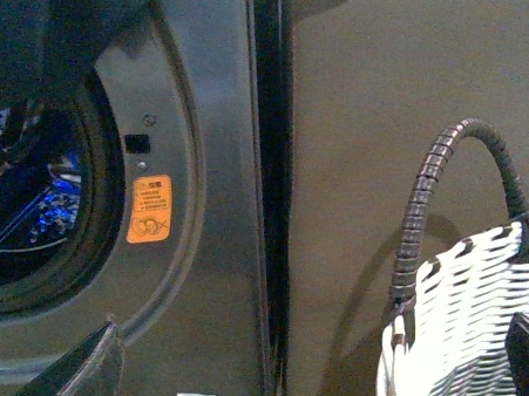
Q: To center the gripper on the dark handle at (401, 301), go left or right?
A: Right
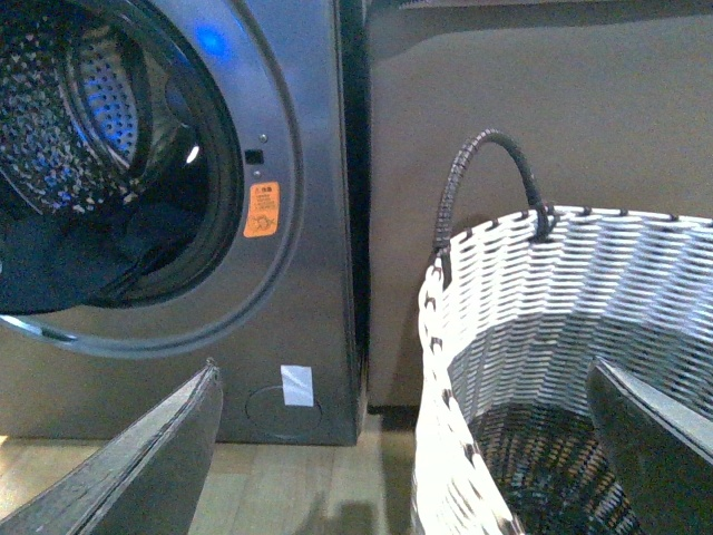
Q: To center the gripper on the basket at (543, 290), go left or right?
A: Right
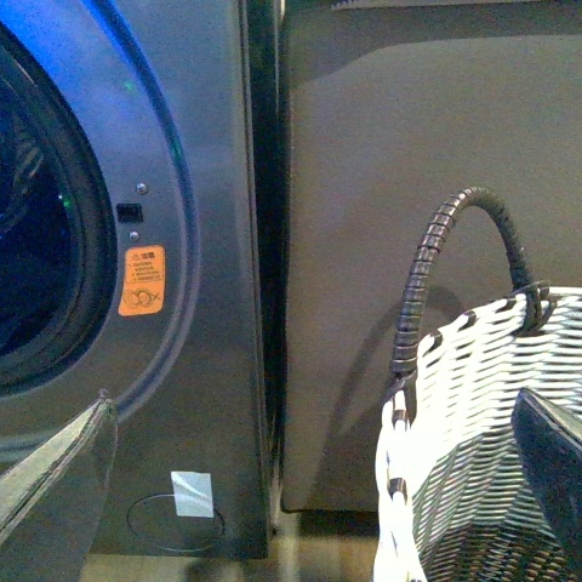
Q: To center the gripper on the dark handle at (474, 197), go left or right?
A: Right
